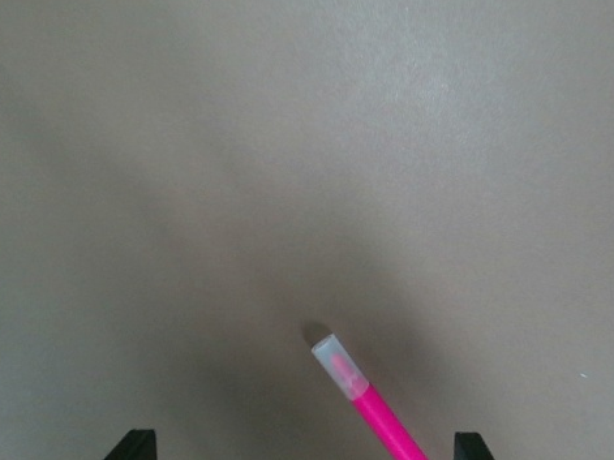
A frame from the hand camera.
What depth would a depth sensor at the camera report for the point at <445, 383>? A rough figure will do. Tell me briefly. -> Depth: 278 millimetres.
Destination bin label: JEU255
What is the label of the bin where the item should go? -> The destination bin label is JEU255.
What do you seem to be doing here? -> Picking up or placing a pen-like object.
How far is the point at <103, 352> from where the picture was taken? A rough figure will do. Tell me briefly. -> Somewhere near 304 millimetres.
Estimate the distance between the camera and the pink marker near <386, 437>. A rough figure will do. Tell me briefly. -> About 281 millimetres.
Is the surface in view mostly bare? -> Yes, mostly bare.
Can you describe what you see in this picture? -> A bright pink pen-like object with a clear cap lies on or just above a plain greyish surface, with two dark gripper tips at the bottom edge.
